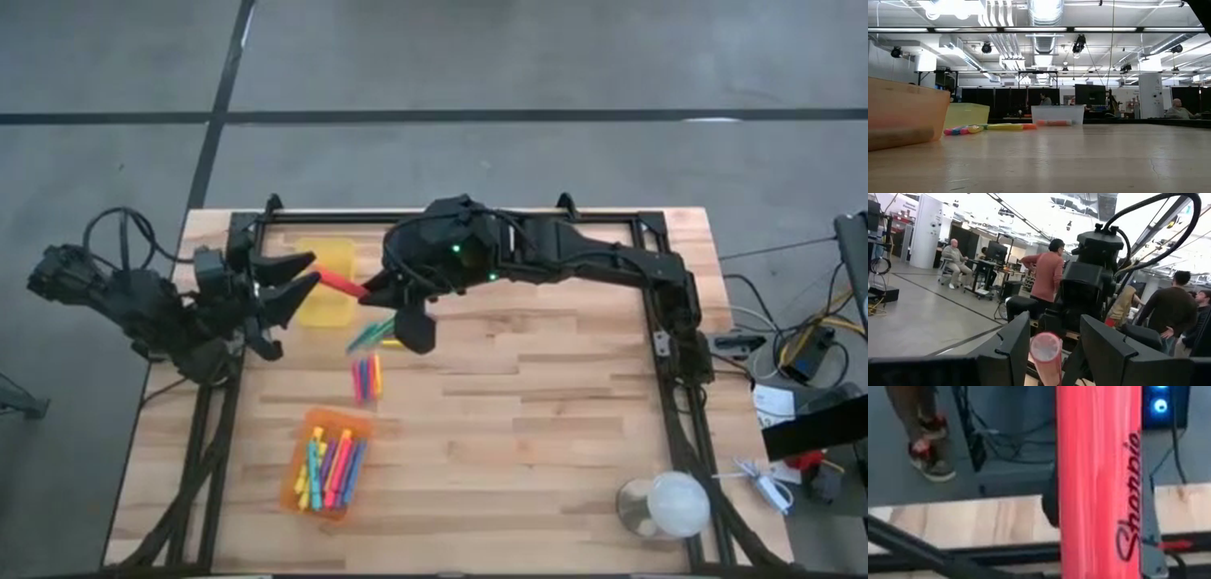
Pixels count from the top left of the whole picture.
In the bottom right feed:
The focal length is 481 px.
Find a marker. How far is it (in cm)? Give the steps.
Pixel: (1096, 510)
Opposite edges: (1062, 543), (1140, 542)
Size in the image = √((1140 − 1062)² + (543 − 542)²) = 78 px
Physical size ≈ 1.6 cm
Depth = focal length × physical size / size in the image = 481 × 1.6 / 78 = 9.9 cm
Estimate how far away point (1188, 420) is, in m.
2.286
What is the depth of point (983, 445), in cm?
177.1
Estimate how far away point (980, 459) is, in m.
1.762
